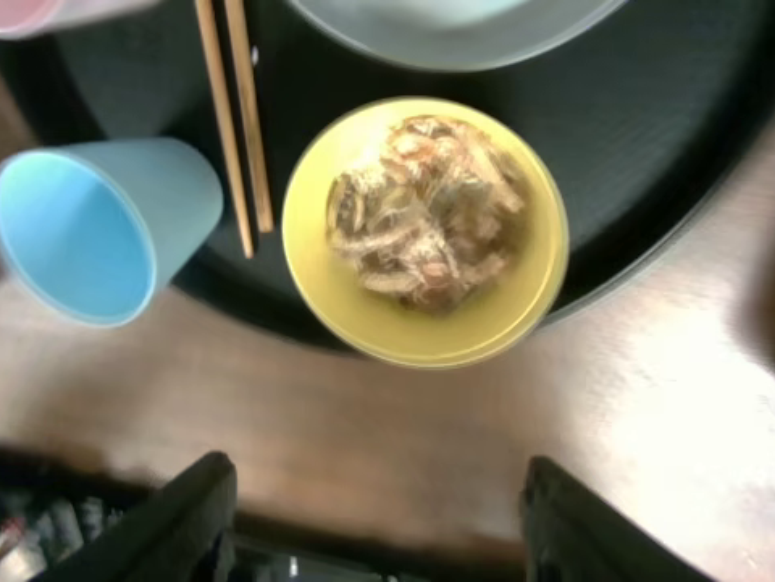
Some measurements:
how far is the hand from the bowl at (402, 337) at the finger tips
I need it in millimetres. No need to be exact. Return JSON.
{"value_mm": 157}
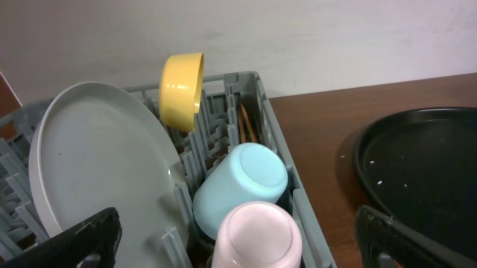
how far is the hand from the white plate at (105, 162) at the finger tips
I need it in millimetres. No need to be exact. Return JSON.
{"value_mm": 174}
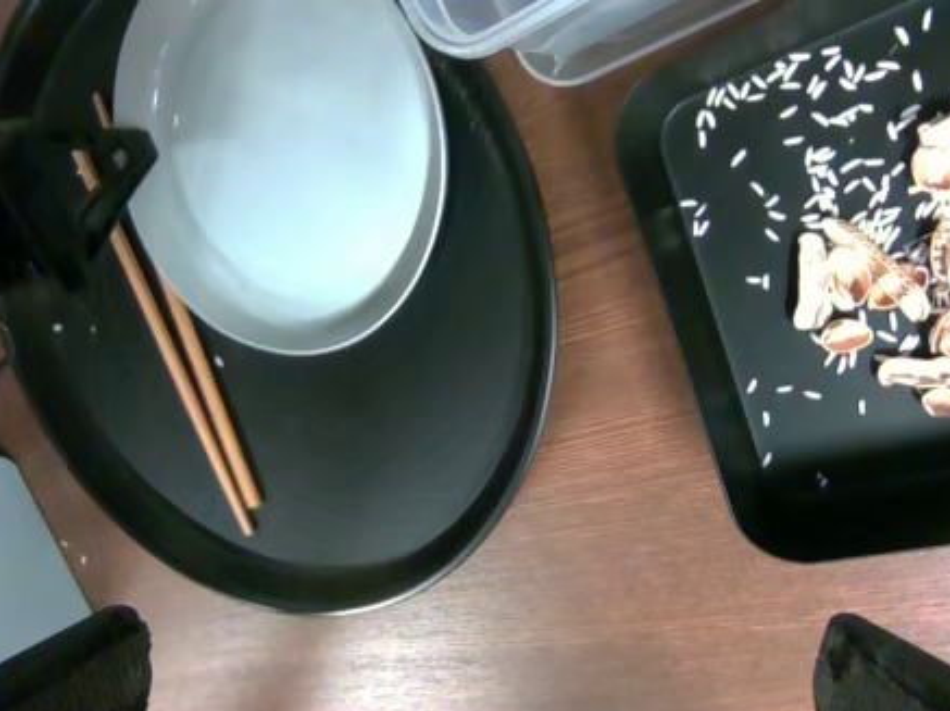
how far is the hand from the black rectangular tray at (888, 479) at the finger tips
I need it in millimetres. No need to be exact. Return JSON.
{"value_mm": 245}
